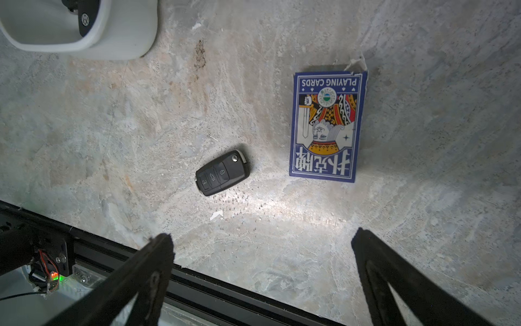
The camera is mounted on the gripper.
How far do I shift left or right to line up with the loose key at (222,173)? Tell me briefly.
4.5 cm left, more or less.
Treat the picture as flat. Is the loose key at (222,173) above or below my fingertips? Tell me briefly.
In the picture, the loose key at (222,173) is above the fingertips.
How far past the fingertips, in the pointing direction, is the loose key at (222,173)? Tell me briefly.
11.4 cm or so.
